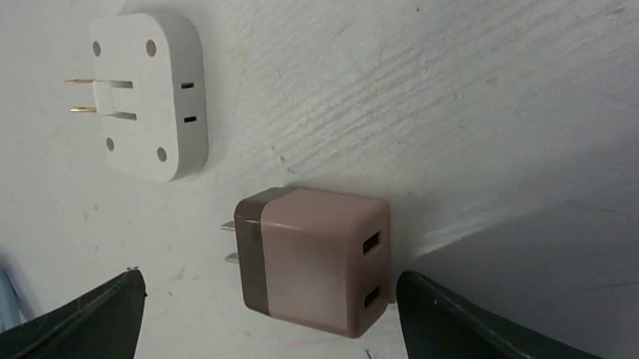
Do I correct left or right to get aligned with the brown USB plug?
Answer: right
How far would the fingers have to move in a straight line to touch the white adapter @ (x=148, y=54)? Round it.
Answer: 10 cm
